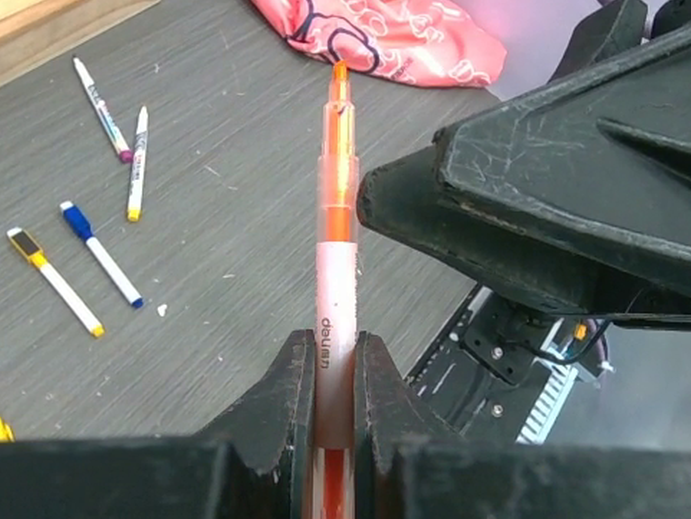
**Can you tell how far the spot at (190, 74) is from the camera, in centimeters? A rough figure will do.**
59 centimeters from the camera.

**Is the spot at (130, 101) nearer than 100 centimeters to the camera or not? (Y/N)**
Y

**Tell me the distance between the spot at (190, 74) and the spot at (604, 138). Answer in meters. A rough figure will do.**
Best guess: 0.56 meters.

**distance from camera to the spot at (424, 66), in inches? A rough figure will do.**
It's 27 inches away.

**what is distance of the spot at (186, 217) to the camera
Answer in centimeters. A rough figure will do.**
Its depth is about 51 centimeters.

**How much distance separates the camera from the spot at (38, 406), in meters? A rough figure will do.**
Around 0.40 meters.

